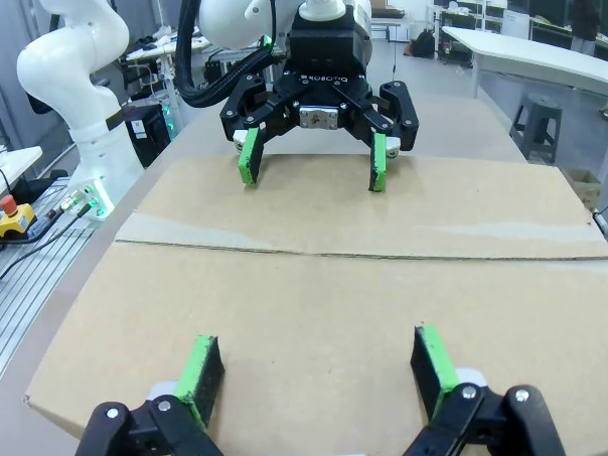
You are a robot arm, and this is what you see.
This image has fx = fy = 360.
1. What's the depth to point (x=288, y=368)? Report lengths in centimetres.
14.9 centimetres.
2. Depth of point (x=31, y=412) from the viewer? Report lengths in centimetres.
22.4 centimetres.
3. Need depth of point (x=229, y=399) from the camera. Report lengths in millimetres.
138 millimetres.
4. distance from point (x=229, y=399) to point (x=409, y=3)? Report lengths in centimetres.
506.6 centimetres.
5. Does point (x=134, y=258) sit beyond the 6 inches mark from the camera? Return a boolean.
True
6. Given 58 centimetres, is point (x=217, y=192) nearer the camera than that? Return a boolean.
True
